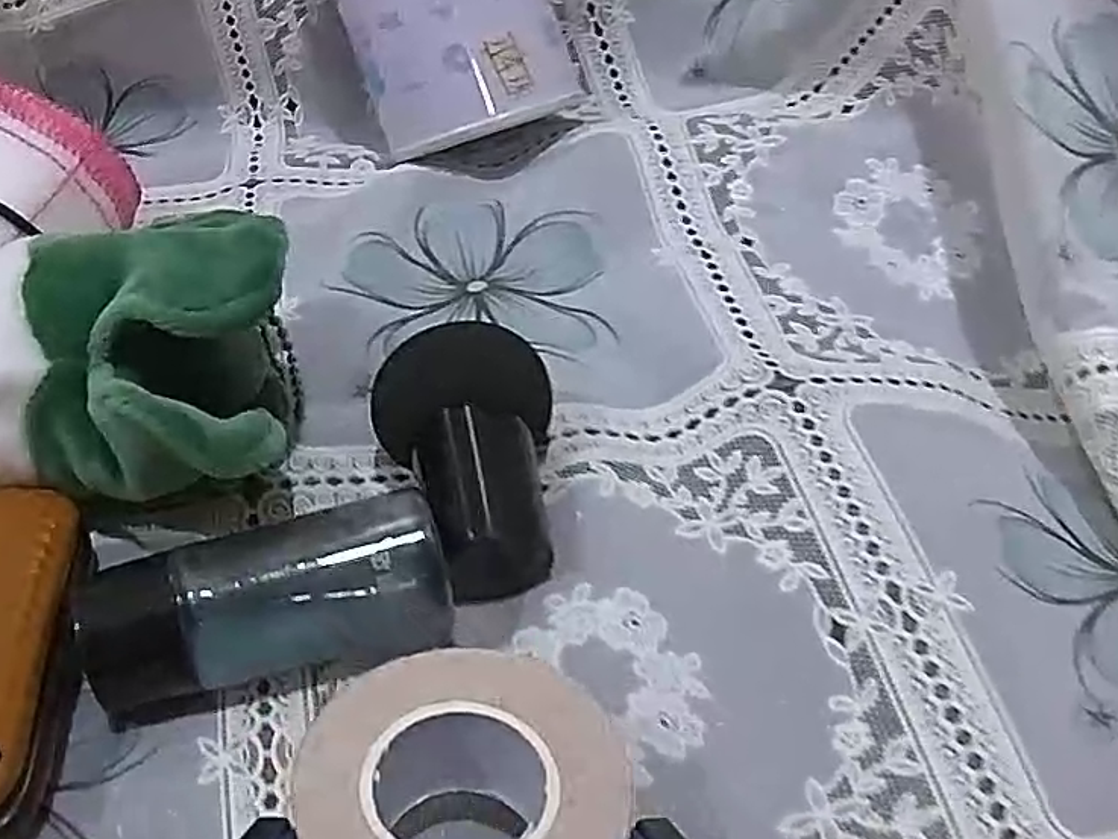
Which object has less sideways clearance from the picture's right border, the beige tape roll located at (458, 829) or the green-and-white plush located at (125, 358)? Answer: the beige tape roll
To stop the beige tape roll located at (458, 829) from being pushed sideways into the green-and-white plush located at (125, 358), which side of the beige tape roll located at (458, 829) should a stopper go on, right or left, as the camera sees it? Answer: left
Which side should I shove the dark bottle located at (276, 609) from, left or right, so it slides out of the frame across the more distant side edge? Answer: left
